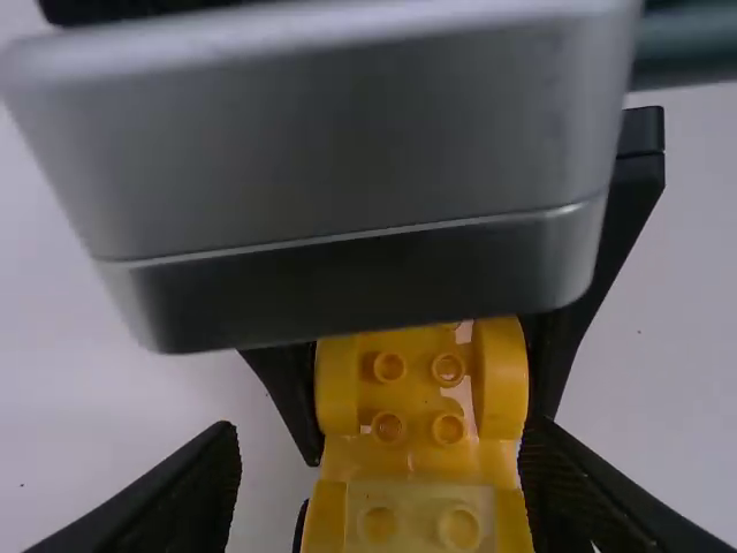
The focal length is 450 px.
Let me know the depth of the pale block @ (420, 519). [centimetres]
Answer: Approximately 9.9cm.
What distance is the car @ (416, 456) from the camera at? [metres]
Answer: Approximately 0.113m.
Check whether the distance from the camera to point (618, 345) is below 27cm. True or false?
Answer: True.
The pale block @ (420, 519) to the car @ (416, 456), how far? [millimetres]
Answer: Approximately 16mm.
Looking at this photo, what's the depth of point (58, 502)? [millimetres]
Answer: Approximately 140mm.
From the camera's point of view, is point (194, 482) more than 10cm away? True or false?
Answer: False.
